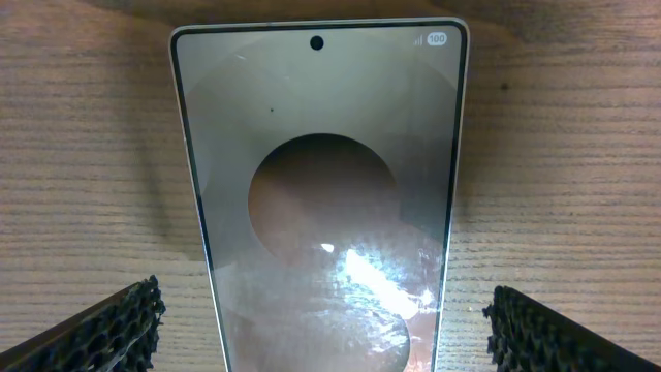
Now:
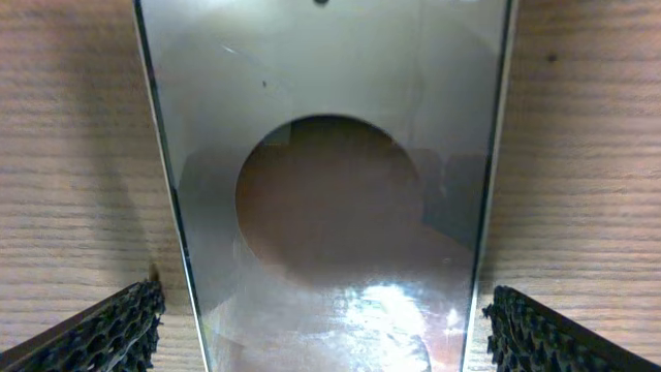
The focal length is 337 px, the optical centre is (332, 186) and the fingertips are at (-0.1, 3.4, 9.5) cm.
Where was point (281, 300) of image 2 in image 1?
[285, 283]
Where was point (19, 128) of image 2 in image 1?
[72, 143]
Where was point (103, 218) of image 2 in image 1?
[138, 216]
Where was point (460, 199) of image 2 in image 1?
[429, 203]
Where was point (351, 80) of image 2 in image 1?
[342, 106]
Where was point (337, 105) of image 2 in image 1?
[331, 127]
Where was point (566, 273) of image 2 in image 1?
[525, 262]
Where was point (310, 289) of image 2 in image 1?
[309, 274]
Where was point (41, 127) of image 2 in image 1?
[90, 142]
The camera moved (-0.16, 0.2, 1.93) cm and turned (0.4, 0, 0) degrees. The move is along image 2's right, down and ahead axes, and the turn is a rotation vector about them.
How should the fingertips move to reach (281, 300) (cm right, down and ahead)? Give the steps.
Same point in image 1: (285, 283)
Lens distortion: small
Corrected for the turn = (285, 283) rotated by (-0.4, 0, 0) degrees = (285, 286)
Disparity in y = 286 − 300 = -14 px
Pixels from centre = 286 − 186 = 100 px
Depth = (focal length × move down − pixels from centre × move ahead) / disparity = (337 × 0.2 − 100 × 1.93) / (-14) = (67.4 − 193) / (-14) = -125.6 / (-14) = 9.0 cm
Right of the camera = (x − centre x) × depth / focal length = (281 − 332) × 9.0 / 337 = -1.4 cm
Down from the camera = (y − centre y) × depth / focal length = (300 − 186) × 9.0 / 337 = 3.0 cm
From the fingertips = (right, down, depth) − fingertips = (-1.4, 3.0, 9.0) − (-0.1, 3.4, 9.5) = (-1.3, -0.4, -0.5) cm
Between the fingers? yes
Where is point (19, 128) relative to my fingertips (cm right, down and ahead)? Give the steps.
Same point in image 1: (72, 143)
Lens distortion: small
Corrected for the turn = (72, 143) rotated by (-0.4, 0, 0) degrees = (72, 145)
Disparity in x = 72 − 19 = 53 px
Pixels from centre = 72 − 332 = -260 px
Depth = (focal length × move right − pixels from centre × move ahead) / disparity = (337 × (-0.16) − (-260) × 1.93) / 53 = (-53.92 − (-501.8)) / 53 = 447.88 / 53 = 8.5 cm
Right of the camera ≈ -8.0 cm
Down from the camera ≈ -1.5 cm
From the fingertips = (right, down, depth) − fingertips = (-8.0, -1.5, 8.5) − (-0.1, 3.4, 9.5) = (-7.9, -4.9, -1.0) cm
Between the fingers? no
